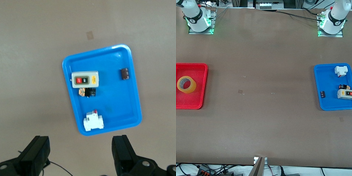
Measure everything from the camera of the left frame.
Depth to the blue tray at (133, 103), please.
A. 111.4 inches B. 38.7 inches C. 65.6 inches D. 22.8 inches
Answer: D
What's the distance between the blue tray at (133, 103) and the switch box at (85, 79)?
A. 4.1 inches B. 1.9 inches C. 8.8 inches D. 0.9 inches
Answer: C
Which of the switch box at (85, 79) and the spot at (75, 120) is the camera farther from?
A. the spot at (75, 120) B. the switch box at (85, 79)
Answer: A
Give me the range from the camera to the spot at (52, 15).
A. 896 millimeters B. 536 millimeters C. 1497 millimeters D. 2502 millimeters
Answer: B
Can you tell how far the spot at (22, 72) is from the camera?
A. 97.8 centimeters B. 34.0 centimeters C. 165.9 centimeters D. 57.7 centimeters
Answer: D
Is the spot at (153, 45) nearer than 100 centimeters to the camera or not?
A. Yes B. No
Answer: A
